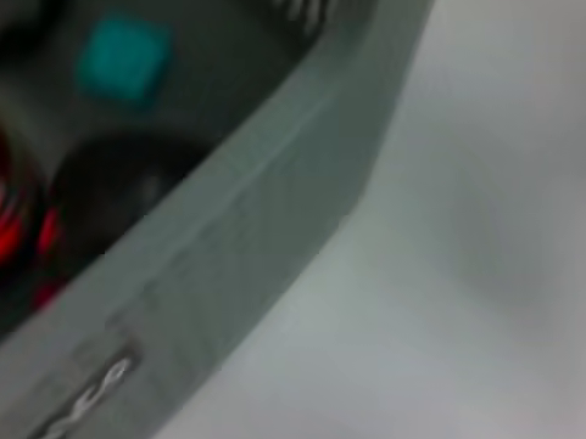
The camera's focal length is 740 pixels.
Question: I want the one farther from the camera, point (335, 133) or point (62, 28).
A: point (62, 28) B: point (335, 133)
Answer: A: point (62, 28)

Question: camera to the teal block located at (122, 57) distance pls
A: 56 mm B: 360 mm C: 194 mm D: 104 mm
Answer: B: 360 mm

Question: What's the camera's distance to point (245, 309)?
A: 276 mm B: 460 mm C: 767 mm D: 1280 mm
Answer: A: 276 mm

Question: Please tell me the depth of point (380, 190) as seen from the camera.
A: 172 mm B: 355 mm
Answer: B: 355 mm

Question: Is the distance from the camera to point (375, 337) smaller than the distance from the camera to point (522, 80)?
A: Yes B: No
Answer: A: Yes

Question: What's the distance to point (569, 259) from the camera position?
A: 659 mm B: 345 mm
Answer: B: 345 mm

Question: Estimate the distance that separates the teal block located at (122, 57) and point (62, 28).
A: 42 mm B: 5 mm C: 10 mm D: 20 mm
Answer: A: 42 mm

